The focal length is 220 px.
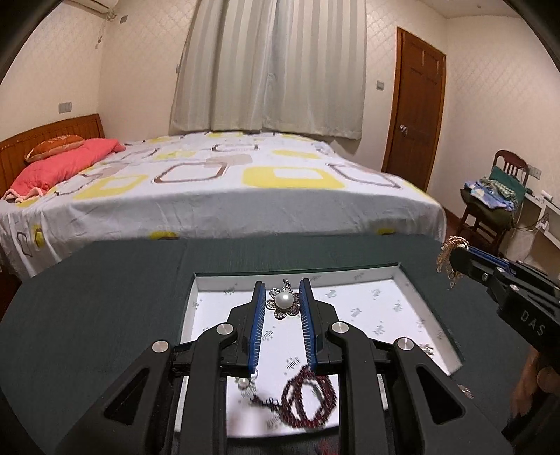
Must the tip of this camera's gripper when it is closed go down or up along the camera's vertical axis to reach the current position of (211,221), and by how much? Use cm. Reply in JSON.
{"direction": "up", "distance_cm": 6.4}

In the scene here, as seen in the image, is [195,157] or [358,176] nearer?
[358,176]

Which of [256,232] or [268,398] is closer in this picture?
[268,398]

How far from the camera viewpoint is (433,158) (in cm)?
201.9

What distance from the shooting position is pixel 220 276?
0.942 feet

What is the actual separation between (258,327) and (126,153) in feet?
4.87

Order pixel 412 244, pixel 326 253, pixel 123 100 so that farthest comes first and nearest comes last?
pixel 123 100 → pixel 412 244 → pixel 326 253

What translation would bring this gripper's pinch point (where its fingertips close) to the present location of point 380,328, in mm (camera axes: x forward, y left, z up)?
(123, -135, -95)

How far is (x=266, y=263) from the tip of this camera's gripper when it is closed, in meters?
0.26

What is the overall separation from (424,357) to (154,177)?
715 mm

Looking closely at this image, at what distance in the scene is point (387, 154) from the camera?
1.93 metres

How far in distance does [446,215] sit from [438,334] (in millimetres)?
2517

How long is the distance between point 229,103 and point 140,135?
87.3 centimetres

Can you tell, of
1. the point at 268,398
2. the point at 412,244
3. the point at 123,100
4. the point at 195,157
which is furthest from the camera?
the point at 123,100

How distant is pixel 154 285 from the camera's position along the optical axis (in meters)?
0.30

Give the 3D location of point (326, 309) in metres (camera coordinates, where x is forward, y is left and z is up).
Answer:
(0.092, -0.020, -0.034)

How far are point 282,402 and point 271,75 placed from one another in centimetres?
192.0

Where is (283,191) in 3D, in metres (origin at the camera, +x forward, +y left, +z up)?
(0.477, -0.002, 0.095)

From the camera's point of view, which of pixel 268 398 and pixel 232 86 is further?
pixel 232 86

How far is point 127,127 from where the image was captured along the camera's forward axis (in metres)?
1.41

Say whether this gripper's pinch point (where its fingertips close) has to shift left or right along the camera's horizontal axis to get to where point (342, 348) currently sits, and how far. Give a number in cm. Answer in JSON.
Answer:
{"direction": "right", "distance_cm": 2.2}

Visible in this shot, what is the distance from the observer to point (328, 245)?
46.0cm

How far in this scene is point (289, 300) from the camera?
0.12 m

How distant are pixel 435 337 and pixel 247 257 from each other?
354mm

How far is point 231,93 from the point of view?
141.1 centimetres

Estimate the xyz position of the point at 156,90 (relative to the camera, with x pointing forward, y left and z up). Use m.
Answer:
(1.314, 1.094, 1.247)

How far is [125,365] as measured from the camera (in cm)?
17.1
